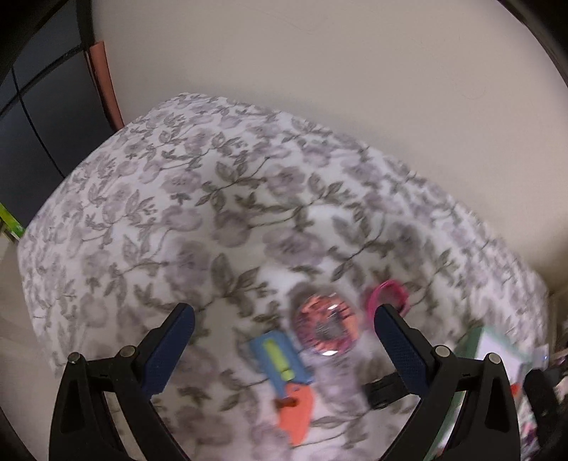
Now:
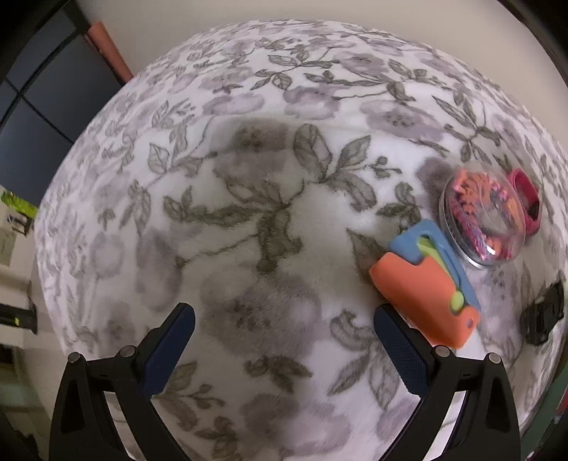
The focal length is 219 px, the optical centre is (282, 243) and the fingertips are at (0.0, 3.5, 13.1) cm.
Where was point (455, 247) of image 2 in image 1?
[303, 343]
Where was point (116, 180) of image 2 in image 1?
[99, 255]
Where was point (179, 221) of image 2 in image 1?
[144, 304]
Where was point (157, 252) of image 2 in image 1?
[131, 320]
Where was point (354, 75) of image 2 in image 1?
[272, 199]
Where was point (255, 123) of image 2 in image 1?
[190, 247]
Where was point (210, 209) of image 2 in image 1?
[162, 302]
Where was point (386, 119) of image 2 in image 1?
[279, 247]
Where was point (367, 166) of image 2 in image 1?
[252, 289]
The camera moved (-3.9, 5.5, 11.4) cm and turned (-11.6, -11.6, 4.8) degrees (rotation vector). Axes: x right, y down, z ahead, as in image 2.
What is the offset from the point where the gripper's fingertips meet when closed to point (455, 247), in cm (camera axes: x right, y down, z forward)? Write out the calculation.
Same point in image 1: (303, 343)
Lens distortion: too large to triangulate
Depth by eye ≈ 10.3 cm
Right of the camera ≈ 10.5 cm
Down from the camera ≈ 0.2 cm
From the fingertips = (right, down, depth) - fingertips = (10.5, 0.2, 10.3) - (0.0, 3.5, 13.1) = (10.5, -3.3, -2.8) cm
If I closed now, would that point be between the fingertips? no
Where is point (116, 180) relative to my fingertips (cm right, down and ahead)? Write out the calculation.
Same point in image 1: (99, 255)
Lens distortion: too large to triangulate
Depth by eye ≈ 18.6 cm
Right of the camera ≈ -18.8 cm
Down from the camera ≈ -7.1 cm
From the fingertips = (right, down, depth) - fingertips = (-18.8, -7.1, 18.6) - (0.0, 3.5, 13.1) = (-18.8, -10.6, 5.5) cm
If I closed now, would that point be between the fingertips? no
